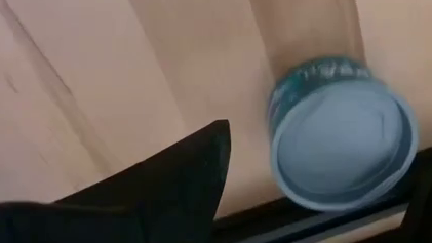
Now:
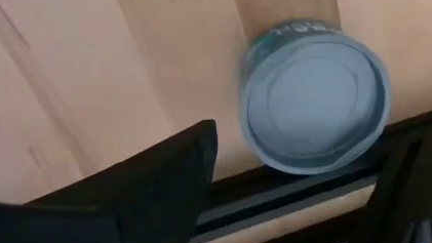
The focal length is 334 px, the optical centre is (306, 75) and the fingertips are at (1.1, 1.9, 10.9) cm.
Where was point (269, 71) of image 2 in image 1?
[297, 116]
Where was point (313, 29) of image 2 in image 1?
[340, 72]
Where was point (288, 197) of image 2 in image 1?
[313, 229]
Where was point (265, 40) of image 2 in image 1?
[292, 83]
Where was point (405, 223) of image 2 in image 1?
out of view
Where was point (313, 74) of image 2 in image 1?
[340, 117]
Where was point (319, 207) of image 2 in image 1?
[345, 236]
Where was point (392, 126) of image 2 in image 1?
[419, 158]
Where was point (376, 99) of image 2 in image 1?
[402, 138]
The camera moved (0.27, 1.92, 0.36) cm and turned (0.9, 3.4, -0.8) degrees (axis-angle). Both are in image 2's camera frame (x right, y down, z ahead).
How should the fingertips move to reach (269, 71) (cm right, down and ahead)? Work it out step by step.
Match in image 1: (297, 116)
Lens distortion: small
With the camera's turn undone = (297, 116) rotated by (-0.9, -3.4, 0.8) degrees = (276, 121)
Disparity in y = 121 - 71 = 50 px
Pixels from centre = 121 - 75 = 46 px
Depth = (focal length * move down - pixels from centre * move ahead) / disparity = (334 * 1.92 - 46 * 0.36) / 50 = (641.28 - 16.56) / 50 = 624.72 / 50 = 12.5 cm
Right of the camera = (x - centre x) * depth / focal length = (269 - 306) * 12.5 / 334 = -1.4 cm
Down from the camera = (y - centre y) * depth / focal length = (71 - 75) * 12.5 / 334 = -0.1 cm
Offset = (right, down, depth) - fingertips = (-1.4, -0.1, 12.5) - (1.1, 1.9, 10.9) = (-2.5, -2.0, 1.6) cm
If I closed now, would that point be between the fingertips? no
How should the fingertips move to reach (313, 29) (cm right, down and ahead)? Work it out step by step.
Match in image 1: (340, 72)
Lens distortion: small
With the camera's turn undone = (340, 72) rotated by (-0.9, -3.4, 0.8) degrees = (320, 78)
Disparity in y = 78 - 29 = 49 px
Pixels from centre = 78 - 75 = 3 px
Depth = (focal length * move down - pixels from centre * move ahead) / disparity = (334 * 1.92 - 3 * 0.36) / 49 = (641.28 - 1.08) / 49 = 640.2 / 49 = 13.1 cm
Right of the camera = (x - centre x) * depth / focal length = (313 - 306) * 13.1 / 334 = 0.3 cm
Down from the camera = (y - centre y) * depth / focal length = (29 - 75) * 13.1 / 334 = -1.8 cm
Offset = (right, down, depth) - fingertips = (0.3, -1.8, 13.1) - (1.1, 1.9, 10.9) = (-0.8, -3.7, 2.2) cm
If I closed now, would that point be between the fingertips? no
